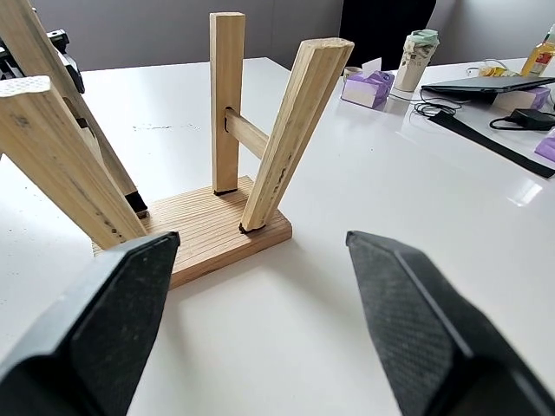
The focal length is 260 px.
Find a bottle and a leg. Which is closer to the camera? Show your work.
Bottle: at (531, 65), depth ~ 82.9 cm
Leg: at (226, 162), depth ~ 33.8 cm
Comparison: 33.8 < 82.9
Answer: leg
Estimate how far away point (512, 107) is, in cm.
71.0
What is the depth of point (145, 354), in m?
0.076
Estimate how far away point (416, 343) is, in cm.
6.1
